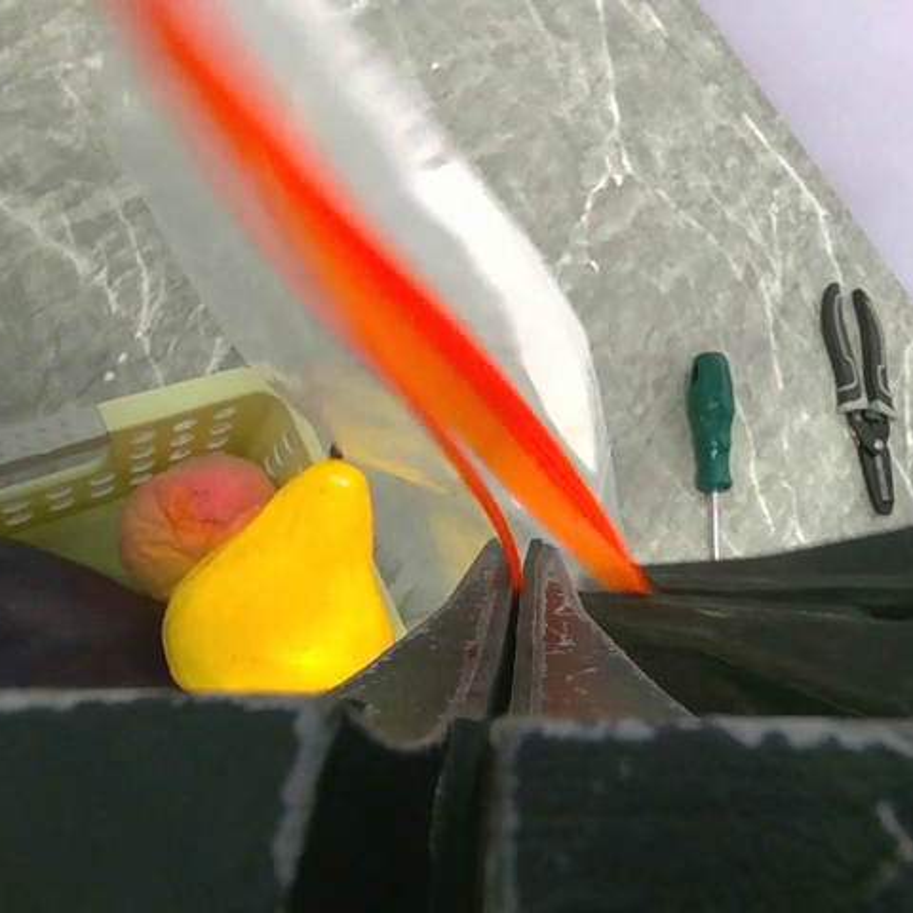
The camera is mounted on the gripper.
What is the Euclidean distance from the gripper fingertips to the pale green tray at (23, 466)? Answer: ~8.1 in.
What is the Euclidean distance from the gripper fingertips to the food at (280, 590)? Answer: ~5.4 in.
